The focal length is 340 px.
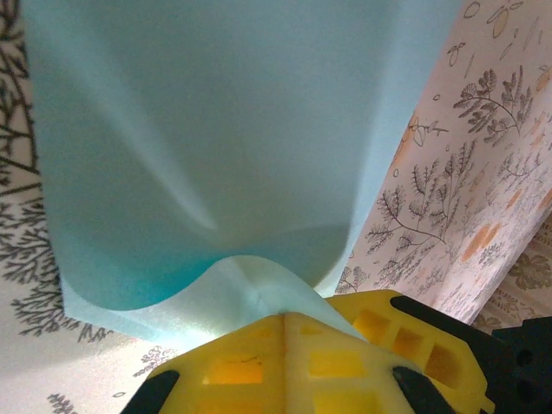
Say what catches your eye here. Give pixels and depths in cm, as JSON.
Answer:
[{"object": "paper", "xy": [215, 128], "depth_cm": 6.9}]

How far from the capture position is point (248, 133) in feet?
0.246

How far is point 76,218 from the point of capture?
0.060 m

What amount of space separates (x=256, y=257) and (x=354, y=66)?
0.189ft

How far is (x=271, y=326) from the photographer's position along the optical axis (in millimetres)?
81

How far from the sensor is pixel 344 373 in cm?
7.2

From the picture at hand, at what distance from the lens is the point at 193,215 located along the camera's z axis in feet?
0.252

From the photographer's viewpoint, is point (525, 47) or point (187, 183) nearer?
point (187, 183)

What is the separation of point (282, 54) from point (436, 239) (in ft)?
0.568

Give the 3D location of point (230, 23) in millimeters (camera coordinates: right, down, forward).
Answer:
(-8, -33, 60)

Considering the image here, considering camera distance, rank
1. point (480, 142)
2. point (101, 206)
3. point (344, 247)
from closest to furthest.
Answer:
point (101, 206) → point (344, 247) → point (480, 142)

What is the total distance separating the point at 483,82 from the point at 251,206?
4.58 inches

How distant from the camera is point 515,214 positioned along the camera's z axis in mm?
333

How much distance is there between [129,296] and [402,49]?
3.74 inches

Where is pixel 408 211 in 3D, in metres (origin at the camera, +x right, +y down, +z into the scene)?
(0.061, 0.002, 0.155)

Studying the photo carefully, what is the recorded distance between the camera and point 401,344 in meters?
0.111

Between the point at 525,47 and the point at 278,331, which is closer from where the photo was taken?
the point at 278,331

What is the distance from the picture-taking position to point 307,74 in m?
0.077
